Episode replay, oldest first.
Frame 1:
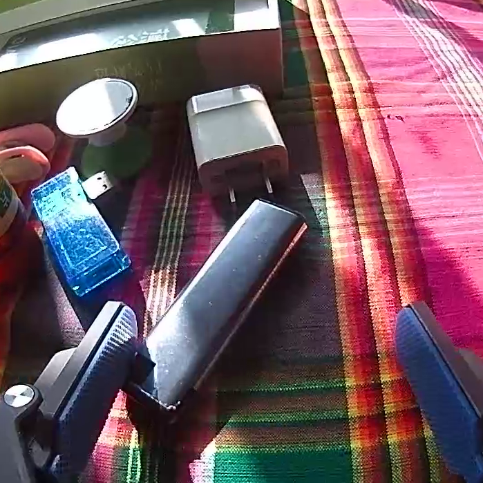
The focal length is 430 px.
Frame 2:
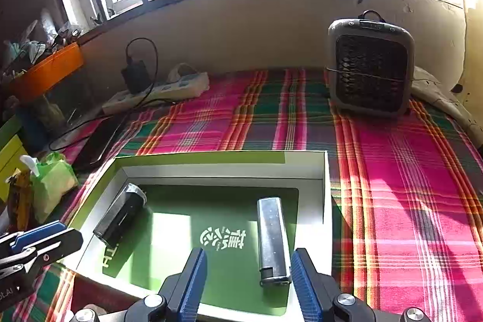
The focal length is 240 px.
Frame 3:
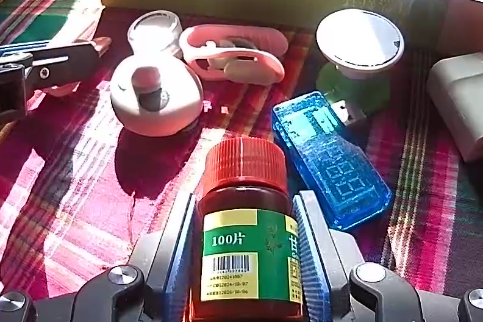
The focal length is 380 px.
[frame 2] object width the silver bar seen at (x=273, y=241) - 20 millimetres
